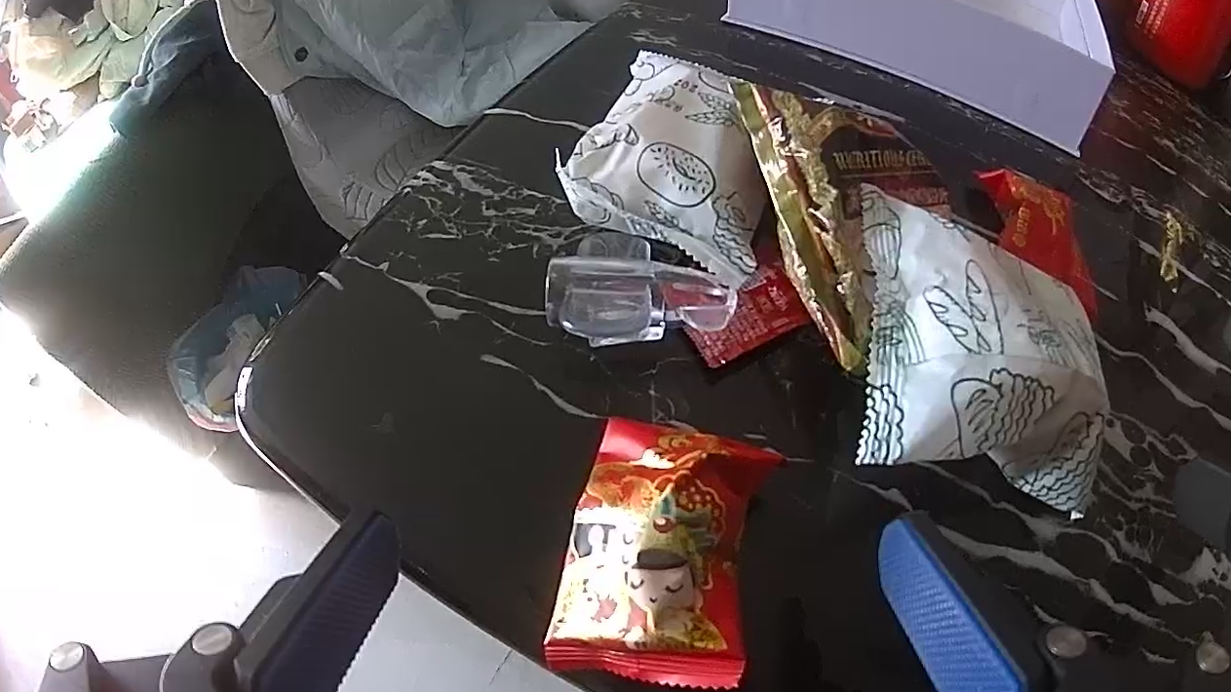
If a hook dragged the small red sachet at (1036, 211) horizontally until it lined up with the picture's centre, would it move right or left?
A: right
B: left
B
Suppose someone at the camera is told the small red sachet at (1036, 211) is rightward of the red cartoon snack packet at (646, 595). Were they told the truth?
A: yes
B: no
A
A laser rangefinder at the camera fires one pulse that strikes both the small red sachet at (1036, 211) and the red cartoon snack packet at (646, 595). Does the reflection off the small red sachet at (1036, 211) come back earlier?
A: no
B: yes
A
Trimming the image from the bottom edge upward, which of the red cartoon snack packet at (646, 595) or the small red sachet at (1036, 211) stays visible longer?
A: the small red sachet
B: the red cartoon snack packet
A
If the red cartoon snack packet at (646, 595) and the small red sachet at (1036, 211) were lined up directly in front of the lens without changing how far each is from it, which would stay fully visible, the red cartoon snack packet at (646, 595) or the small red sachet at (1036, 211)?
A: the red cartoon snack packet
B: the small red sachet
A
